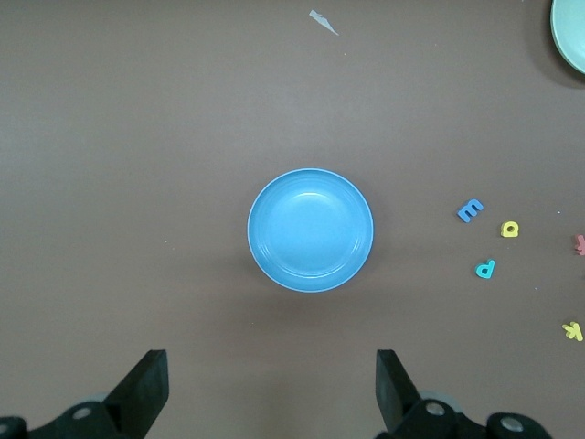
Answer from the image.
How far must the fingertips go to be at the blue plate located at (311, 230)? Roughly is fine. approx. 16 inches
